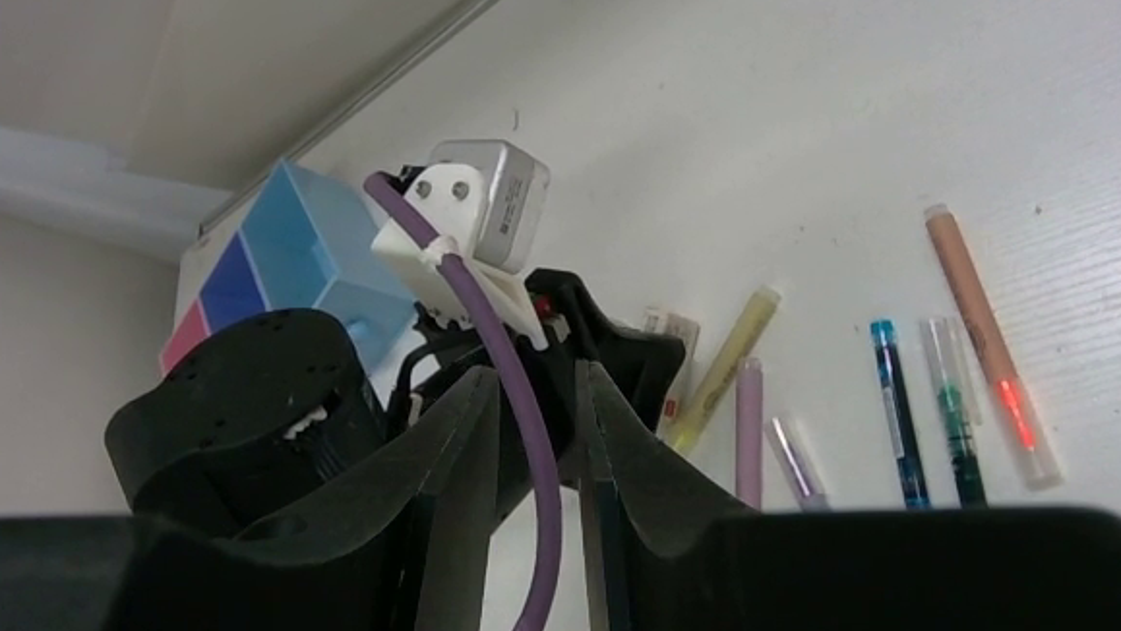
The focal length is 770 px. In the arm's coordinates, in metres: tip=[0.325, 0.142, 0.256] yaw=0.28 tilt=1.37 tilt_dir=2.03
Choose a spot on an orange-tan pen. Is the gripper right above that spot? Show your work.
Orange-tan pen: at (1034, 455)
Spot straight below the gripper: (931, 502)
Offset right in the picture: about 0.041 m
Offset up in the picture: about 0.012 m
Picture right, in the arm's axes = (cos(yaw), sin(yaw)) = (cos(0.28), sin(0.28)) = (0.961, 0.276)
Picture up, in the arm's axes = (-sin(yaw), cos(yaw)) = (-0.276, 0.961)
Move = offset right * picture right + offset up * picture up = 0.041 * (0.961, 0.276) + 0.012 * (-0.276, 0.961) = (0.036, 0.023) m
Target = tip + move = (0.325, 0.142) + (0.036, 0.023) = (0.361, 0.165) m
Distance to move = sqrt(0.036^2 + 0.023^2) = 0.043 m
Lined up (within 0.02 m)? 0.043 >= 0.02, so no
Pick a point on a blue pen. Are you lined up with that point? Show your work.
Blue pen: at (901, 426)
Spot straight below the gripper: (931, 502)
Offset right in the picture: about -0.004 m
Offset up in the picture: about 0.030 m
Picture right, in the arm's axes = (cos(yaw), sin(yaw)) = (cos(0.28), sin(0.28)) = (0.961, 0.276)
Picture up, in the arm's axes = (-sin(yaw), cos(yaw)) = (-0.276, 0.961)
Move = offset right * picture right + offset up * picture up = -0.004 * (0.961, 0.276) + 0.030 * (-0.276, 0.961) = (-0.012, 0.028) m
Target = tip + move = (0.325, 0.142) + (-0.012, 0.028) = (0.313, 0.170) m
Distance to move = sqrt((-0.012)^2 + 0.028^2) = 0.030 m
Lined up (within 0.02 m)? 0.030 >= 0.02, so no
